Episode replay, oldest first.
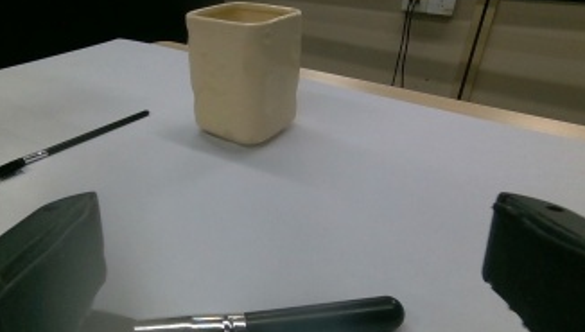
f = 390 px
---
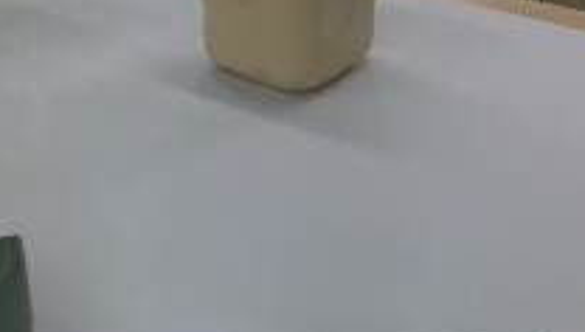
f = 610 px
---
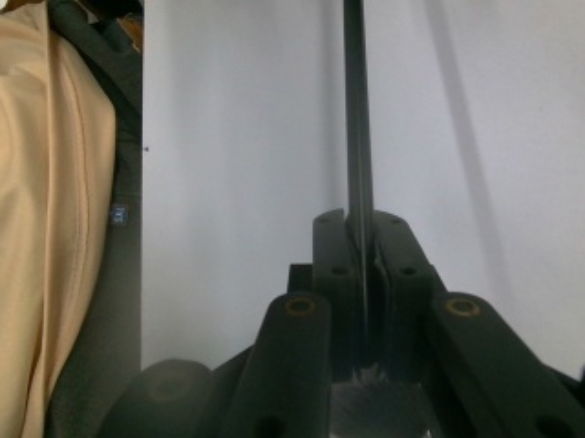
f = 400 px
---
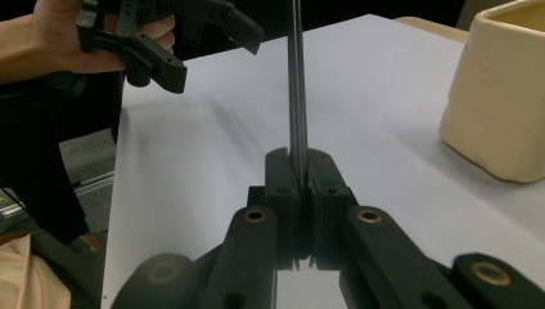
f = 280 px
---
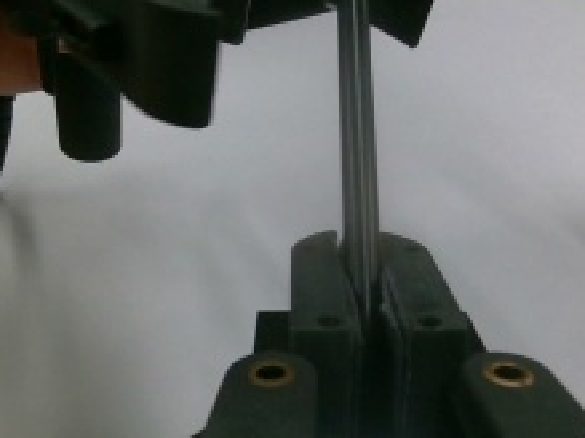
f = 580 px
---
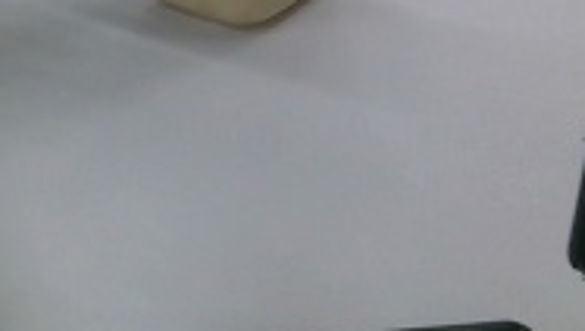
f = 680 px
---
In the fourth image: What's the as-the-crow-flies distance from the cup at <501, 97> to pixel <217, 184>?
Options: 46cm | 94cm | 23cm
23cm
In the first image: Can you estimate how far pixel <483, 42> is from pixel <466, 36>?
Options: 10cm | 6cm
6cm
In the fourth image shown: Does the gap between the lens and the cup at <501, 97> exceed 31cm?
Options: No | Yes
No
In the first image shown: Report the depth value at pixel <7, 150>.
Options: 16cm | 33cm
33cm
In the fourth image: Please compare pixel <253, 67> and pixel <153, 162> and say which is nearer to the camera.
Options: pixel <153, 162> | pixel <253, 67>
pixel <153, 162>
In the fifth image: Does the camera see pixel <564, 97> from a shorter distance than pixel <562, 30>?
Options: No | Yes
Yes
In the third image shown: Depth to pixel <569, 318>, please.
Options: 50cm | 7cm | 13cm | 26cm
13cm
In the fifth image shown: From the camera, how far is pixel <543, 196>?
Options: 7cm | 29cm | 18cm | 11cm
29cm
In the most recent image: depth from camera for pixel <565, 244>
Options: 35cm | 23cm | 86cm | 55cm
23cm
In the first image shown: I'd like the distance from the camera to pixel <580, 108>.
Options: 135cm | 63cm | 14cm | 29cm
135cm
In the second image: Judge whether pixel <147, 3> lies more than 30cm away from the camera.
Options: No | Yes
Yes
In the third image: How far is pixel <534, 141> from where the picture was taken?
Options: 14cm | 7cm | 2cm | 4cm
14cm
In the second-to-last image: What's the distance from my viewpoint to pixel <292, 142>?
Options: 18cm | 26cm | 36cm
36cm
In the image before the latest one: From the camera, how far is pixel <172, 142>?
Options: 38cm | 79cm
38cm
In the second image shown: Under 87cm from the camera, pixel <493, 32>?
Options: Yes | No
Yes
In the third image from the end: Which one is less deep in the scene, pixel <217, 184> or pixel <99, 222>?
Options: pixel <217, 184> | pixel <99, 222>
pixel <217, 184>
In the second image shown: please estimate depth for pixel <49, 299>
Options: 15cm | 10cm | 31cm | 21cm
21cm
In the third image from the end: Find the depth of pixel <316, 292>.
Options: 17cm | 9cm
17cm
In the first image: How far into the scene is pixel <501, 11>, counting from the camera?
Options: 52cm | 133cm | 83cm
133cm
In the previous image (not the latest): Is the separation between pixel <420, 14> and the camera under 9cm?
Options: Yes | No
No
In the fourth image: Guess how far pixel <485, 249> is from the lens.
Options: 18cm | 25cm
18cm
